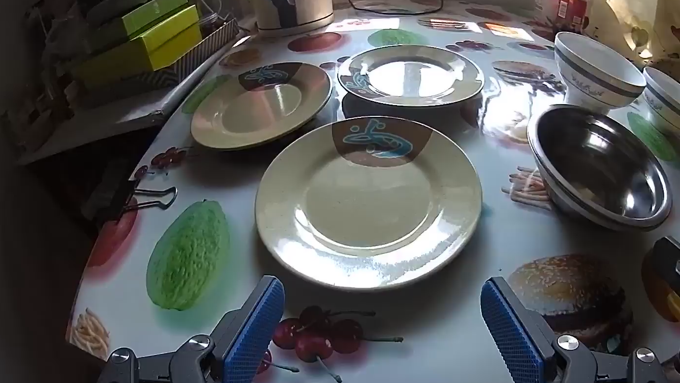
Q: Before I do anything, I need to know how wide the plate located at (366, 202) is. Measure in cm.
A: About 14.7cm.
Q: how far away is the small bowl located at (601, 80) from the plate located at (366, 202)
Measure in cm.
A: About 23.8cm.
